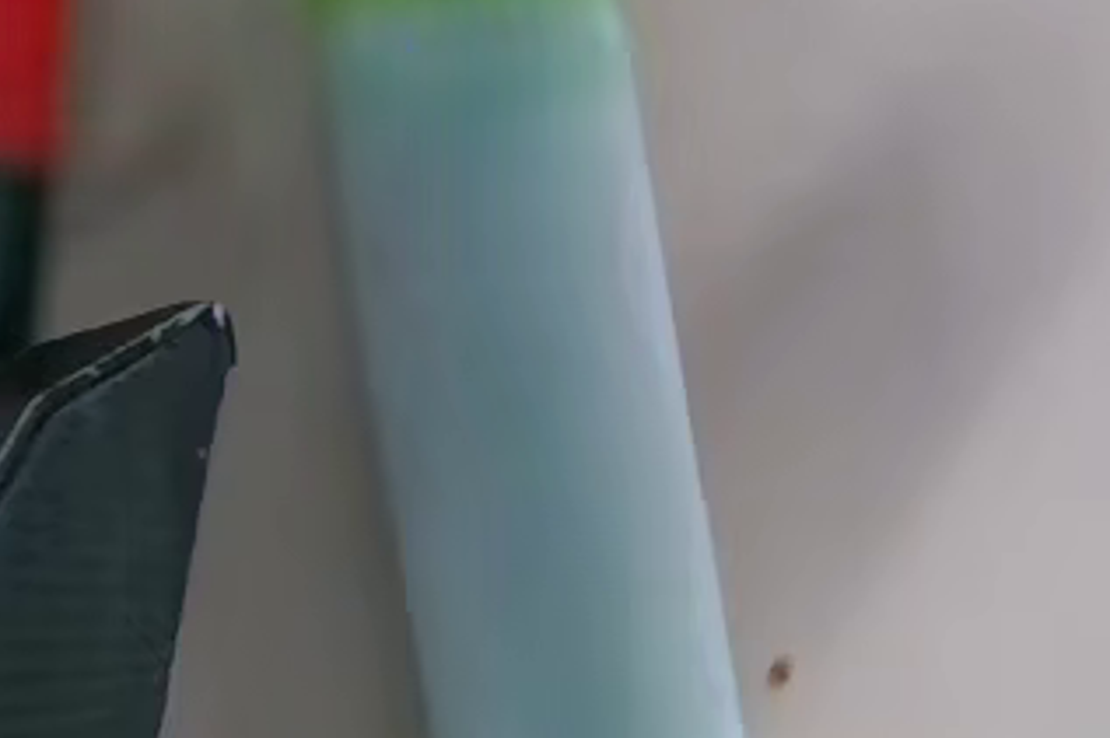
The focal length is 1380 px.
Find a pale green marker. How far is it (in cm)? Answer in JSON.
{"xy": [509, 281], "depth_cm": 10.8}
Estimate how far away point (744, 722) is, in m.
0.119
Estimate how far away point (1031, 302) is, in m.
0.140
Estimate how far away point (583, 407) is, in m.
0.109
